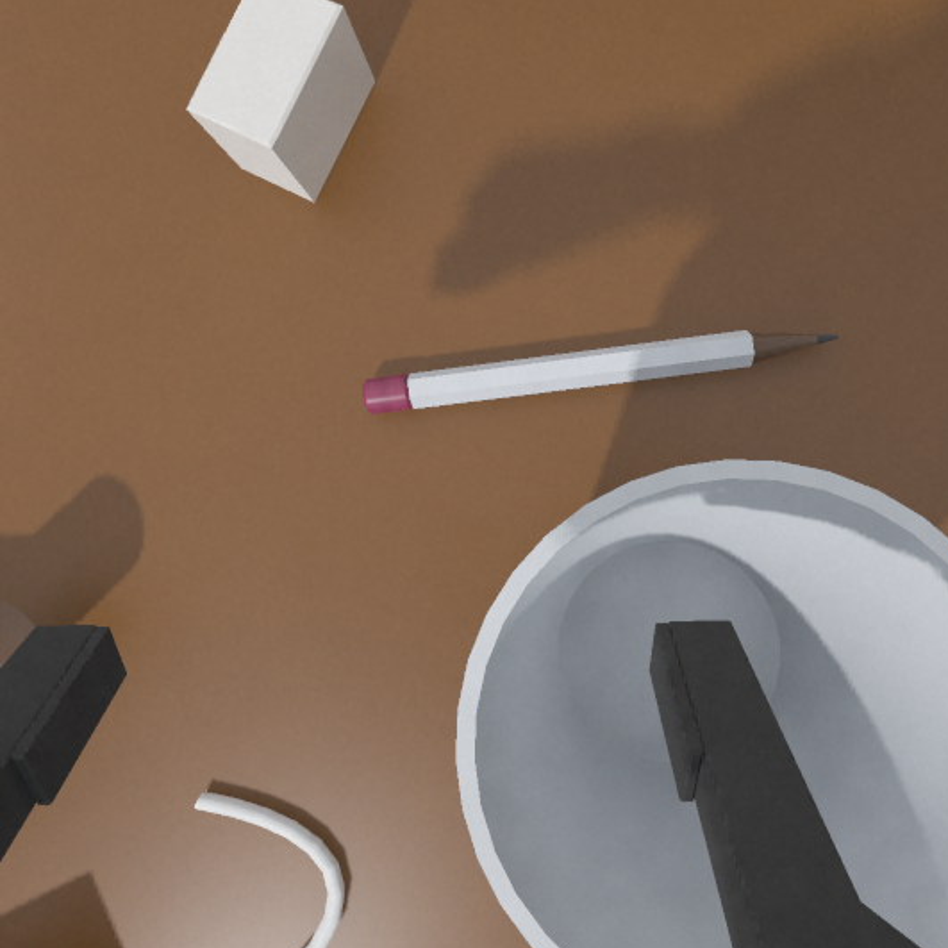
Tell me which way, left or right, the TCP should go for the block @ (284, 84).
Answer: Left.
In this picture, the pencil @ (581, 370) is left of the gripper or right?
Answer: Right.
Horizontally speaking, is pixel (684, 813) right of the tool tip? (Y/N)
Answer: Y.
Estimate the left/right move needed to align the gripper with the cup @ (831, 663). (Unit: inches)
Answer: 3.6 inches right.
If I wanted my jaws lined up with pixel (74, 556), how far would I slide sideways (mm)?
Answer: 105 millimeters left.
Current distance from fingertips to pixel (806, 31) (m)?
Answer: 0.201 meters.
